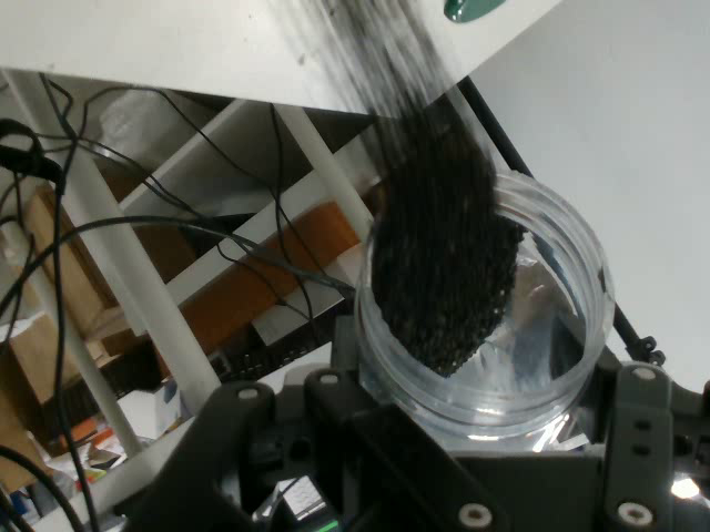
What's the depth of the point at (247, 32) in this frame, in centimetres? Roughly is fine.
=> about 38 centimetres
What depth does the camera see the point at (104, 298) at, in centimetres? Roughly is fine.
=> about 159 centimetres
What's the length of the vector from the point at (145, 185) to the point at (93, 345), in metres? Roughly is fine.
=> about 0.67 metres
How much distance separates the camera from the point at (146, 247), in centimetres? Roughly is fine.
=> about 151 centimetres
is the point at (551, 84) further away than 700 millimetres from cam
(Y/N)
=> Y
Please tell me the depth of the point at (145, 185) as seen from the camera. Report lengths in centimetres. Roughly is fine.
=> about 131 centimetres
